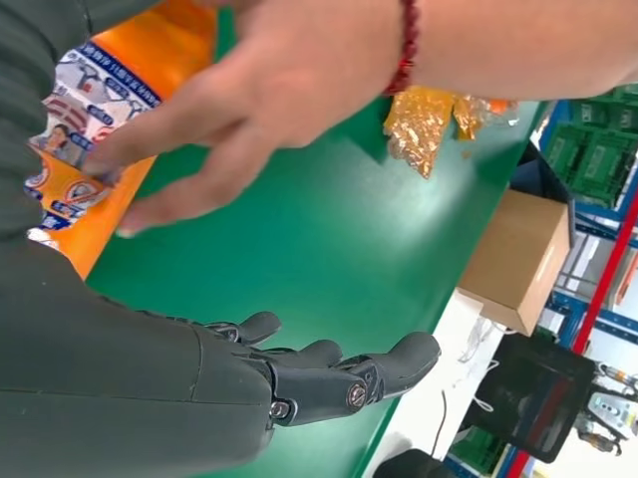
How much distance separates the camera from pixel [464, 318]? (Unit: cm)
77.1 cm
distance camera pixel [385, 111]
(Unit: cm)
45.1 cm
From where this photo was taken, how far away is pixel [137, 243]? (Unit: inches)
11.8 in
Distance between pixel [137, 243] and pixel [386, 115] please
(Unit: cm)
28.4 cm
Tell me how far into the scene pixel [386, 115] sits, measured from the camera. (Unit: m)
0.454 m
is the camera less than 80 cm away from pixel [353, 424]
yes
